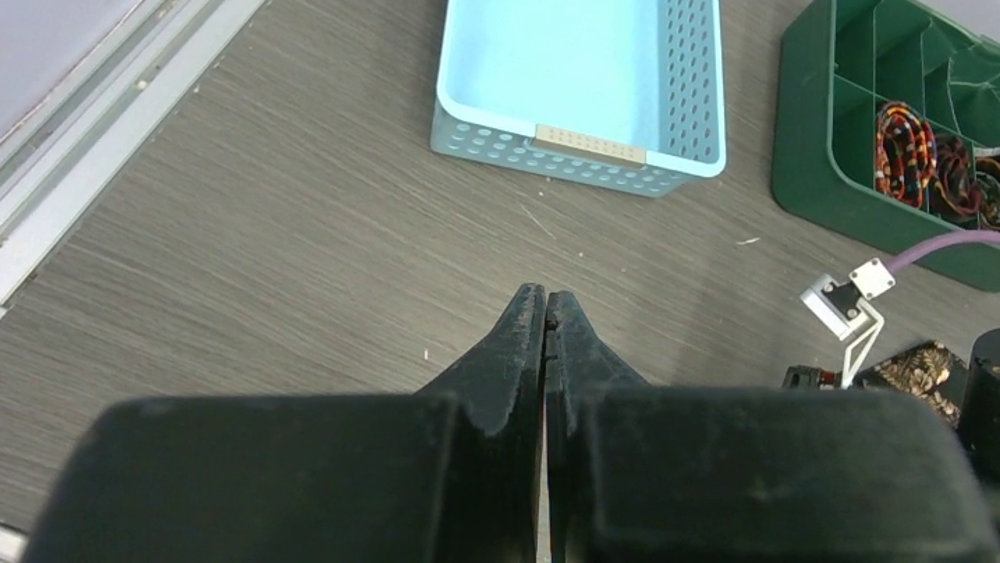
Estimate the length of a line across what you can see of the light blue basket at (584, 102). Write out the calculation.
Actual span ≈ 21.6 cm
Edge pixels: (443, 45), (719, 45)
Span in pixels = 719 - 443 = 276 px
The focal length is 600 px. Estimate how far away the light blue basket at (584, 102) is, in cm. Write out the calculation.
Distance = focal length · actual span / span in pixels = 600 · 21.6 / 276 = 47.0 cm
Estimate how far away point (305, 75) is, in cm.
43.0
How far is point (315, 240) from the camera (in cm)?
39.8
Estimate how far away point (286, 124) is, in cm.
41.5
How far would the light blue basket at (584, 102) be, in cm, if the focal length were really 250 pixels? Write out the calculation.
Distance = focal length · actual span / span in pixels = 250 · 21.6 / 276 = 19.6 cm
